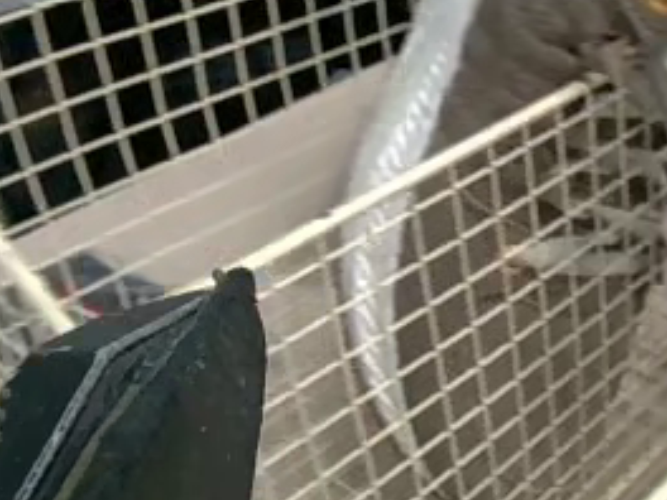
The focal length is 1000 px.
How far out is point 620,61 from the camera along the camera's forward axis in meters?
0.222

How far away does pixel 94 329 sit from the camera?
0.276 ft

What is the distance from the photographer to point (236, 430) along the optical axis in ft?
0.306

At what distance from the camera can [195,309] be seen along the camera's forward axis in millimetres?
89

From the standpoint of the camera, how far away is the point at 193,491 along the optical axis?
0.080m

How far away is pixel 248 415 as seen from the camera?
0.323 feet

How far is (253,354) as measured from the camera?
0.333 feet
